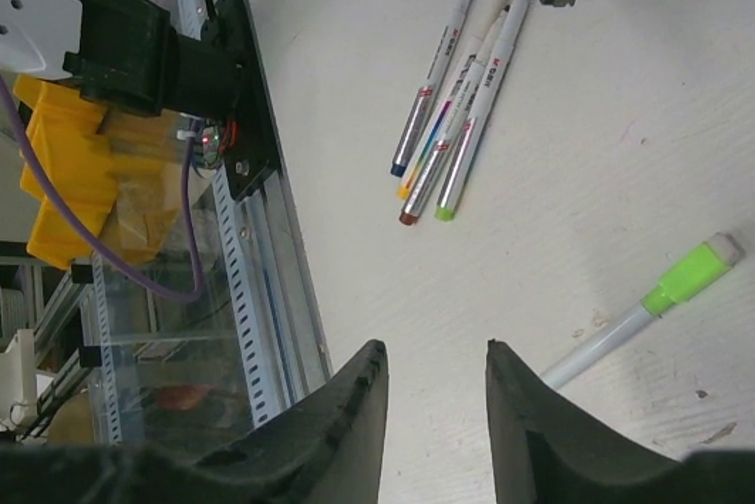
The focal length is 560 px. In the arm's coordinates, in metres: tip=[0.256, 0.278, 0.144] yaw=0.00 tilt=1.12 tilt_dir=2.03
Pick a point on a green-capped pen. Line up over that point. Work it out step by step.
Green-capped pen: pixel (656, 305)
Spot straight below the gripper: (632, 340)
Offset right in the picture ≈ 0.014 m
Offset up in the picture ≈ 0.015 m
Picture right, in the arm's axes = (cos(yaw), sin(yaw)) = (cos(0.00), sin(0.00)) = (1.000, 0.000)
Picture up, in the arm's axes = (-sin(yaw), cos(yaw)) = (0.000, 1.000)
Move = offset right * picture right + offset up * picture up = 0.014 * (1.000, 0.000) + 0.015 * (0.000, 1.000) = (0.014, 0.015) m
New position = tip + move = (0.256, 0.278) + (0.014, 0.015) = (0.270, 0.293) m
Length of the move = sqrt(0.014^2 + 0.015^2) = 0.021 m
Lined up already (within 0.02 m)? 0.021 >= 0.02, so no
